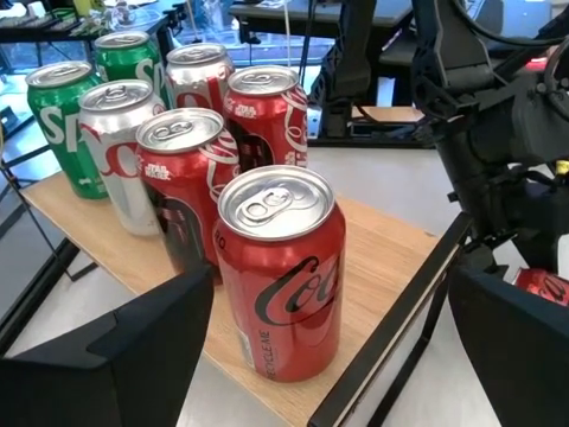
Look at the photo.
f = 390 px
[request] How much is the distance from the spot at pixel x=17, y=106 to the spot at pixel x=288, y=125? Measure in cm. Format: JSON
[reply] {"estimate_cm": 326.7}
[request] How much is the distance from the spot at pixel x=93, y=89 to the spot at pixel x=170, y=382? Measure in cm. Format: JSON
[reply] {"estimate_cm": 27.7}
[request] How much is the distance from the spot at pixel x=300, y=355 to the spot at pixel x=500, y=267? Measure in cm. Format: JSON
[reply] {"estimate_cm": 24.7}
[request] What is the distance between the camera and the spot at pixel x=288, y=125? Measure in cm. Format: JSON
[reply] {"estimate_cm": 28.4}
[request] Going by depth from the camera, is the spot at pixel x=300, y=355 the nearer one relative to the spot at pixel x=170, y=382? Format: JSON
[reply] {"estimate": false}
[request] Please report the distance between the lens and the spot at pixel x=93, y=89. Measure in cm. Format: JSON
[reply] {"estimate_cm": 29.2}
